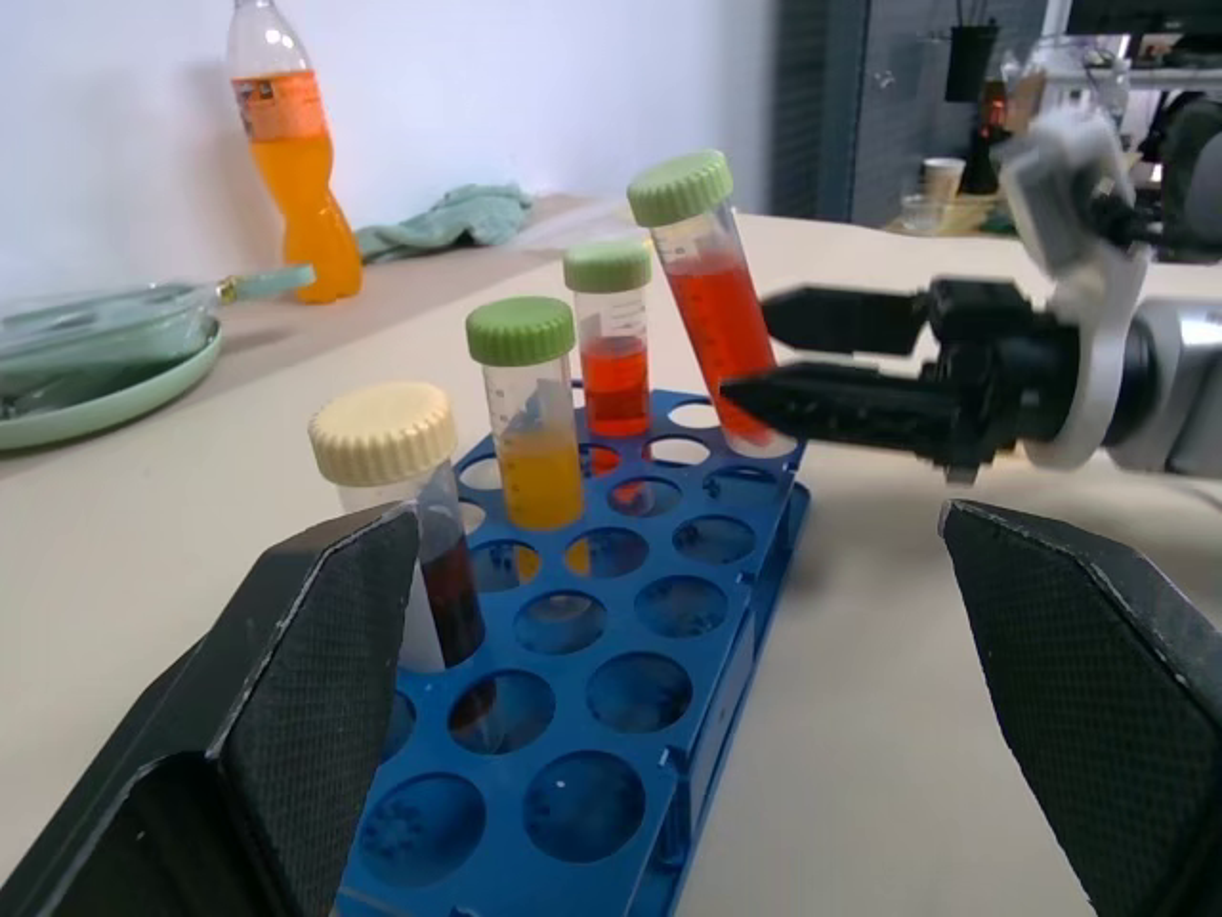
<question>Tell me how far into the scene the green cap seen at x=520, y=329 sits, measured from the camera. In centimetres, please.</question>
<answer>Roughly 22.7 cm.</answer>
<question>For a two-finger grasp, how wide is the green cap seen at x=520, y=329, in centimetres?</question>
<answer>Roughly 3.3 cm.</answer>
